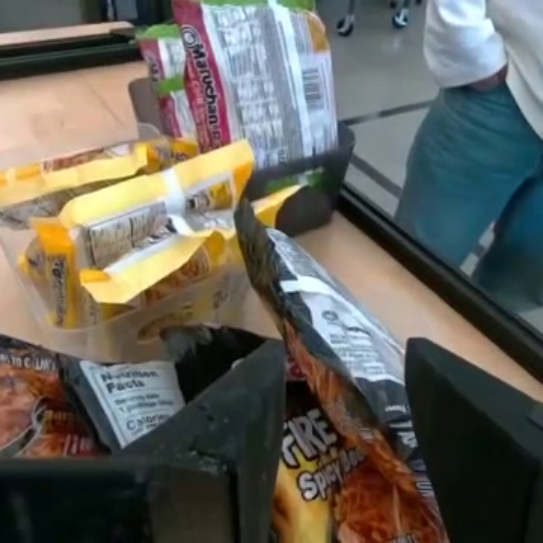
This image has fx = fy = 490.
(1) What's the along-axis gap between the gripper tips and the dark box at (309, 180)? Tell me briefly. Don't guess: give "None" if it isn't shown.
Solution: Roughly 0.292 m.
